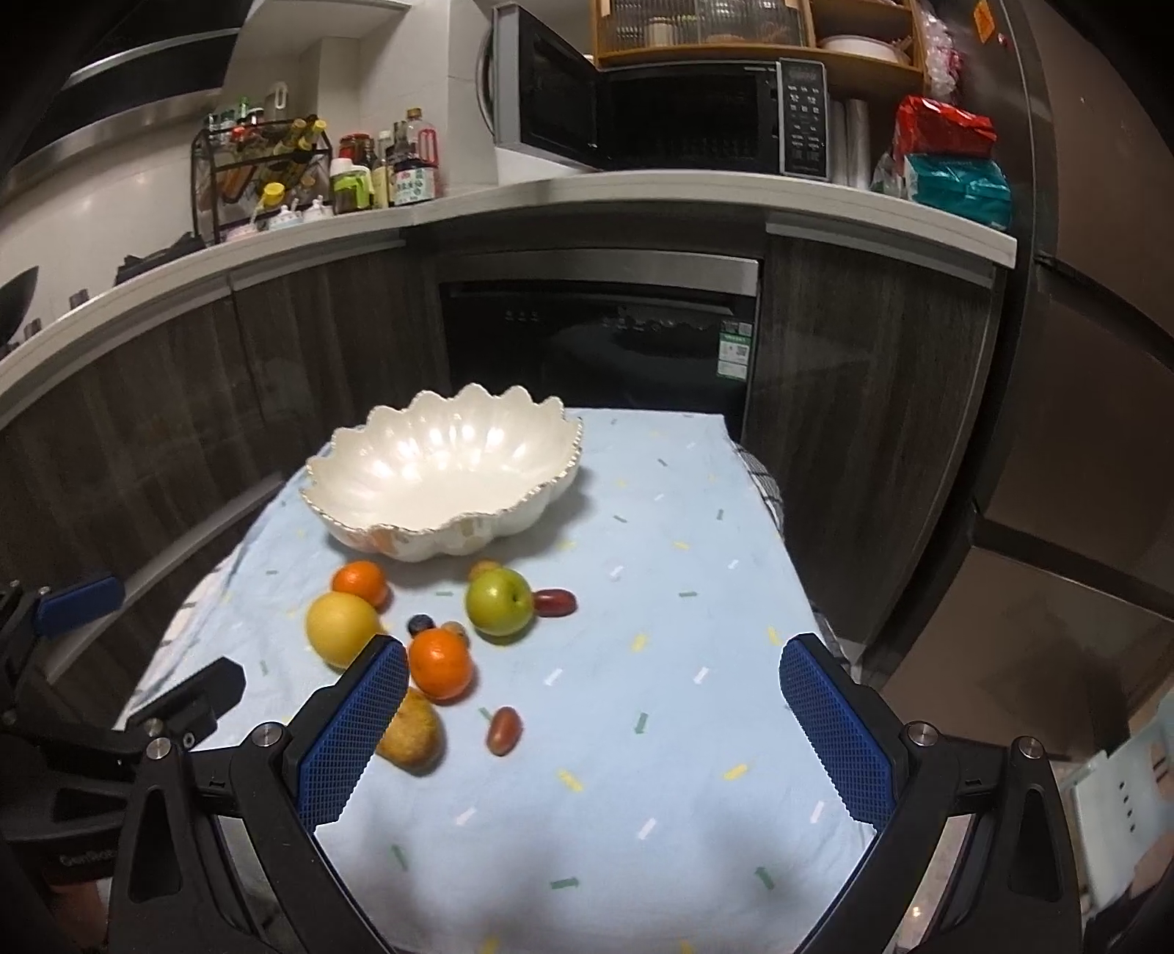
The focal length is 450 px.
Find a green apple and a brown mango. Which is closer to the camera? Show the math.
Green apple: at (500, 602), depth ≈ 28.9 cm
Brown mango: at (415, 734), depth ≈ 21.4 cm
Comparison: 21.4 < 28.9
Closer to the camera: brown mango
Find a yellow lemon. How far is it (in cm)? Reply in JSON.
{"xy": [342, 630], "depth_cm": 25.5}
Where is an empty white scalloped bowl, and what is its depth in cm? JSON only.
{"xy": [441, 481], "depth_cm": 47.4}
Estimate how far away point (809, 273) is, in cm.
46.9
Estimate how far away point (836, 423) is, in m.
0.56
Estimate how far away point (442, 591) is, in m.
0.35
